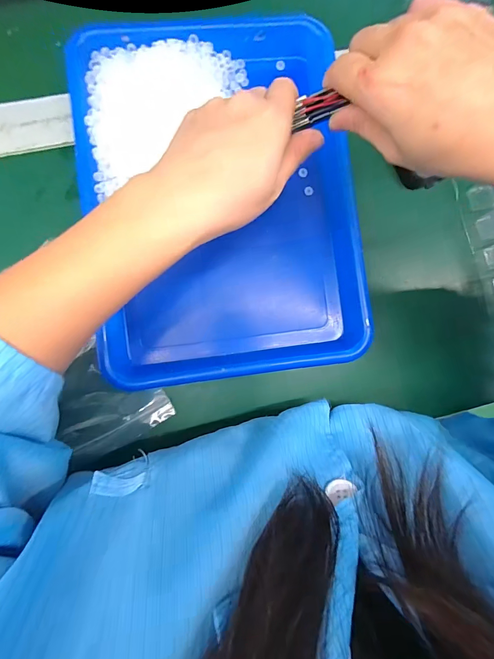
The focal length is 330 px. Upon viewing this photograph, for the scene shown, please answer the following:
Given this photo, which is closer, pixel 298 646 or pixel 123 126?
pixel 298 646

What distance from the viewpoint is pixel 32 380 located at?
17.3 cm

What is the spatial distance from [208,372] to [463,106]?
0.893 ft

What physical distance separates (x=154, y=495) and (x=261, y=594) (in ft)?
0.238

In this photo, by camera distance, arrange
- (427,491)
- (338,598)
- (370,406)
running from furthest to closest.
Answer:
(370,406) → (427,491) → (338,598)

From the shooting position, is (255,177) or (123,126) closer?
(255,177)

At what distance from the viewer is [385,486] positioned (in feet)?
0.651

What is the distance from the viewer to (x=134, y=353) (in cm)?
30.5

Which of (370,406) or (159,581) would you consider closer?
(159,581)

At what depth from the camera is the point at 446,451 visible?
8.34 inches

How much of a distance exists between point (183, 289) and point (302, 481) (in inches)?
8.53

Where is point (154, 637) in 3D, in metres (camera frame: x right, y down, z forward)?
(-0.033, 0.111, 0.118)

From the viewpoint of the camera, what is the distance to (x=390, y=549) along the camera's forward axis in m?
0.168

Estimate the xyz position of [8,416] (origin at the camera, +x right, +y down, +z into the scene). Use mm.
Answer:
(-124, 45, 169)

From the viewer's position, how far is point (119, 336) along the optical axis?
0.300 m

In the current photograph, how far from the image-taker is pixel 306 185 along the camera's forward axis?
331 millimetres

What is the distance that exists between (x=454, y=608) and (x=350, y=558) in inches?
1.74

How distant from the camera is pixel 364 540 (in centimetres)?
17.2

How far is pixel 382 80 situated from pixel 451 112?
37 millimetres

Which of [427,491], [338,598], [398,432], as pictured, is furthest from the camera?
[398,432]

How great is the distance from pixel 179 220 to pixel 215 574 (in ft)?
0.590

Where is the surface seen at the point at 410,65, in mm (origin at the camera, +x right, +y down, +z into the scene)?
(77, -124, 153)

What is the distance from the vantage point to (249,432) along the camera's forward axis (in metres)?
0.244
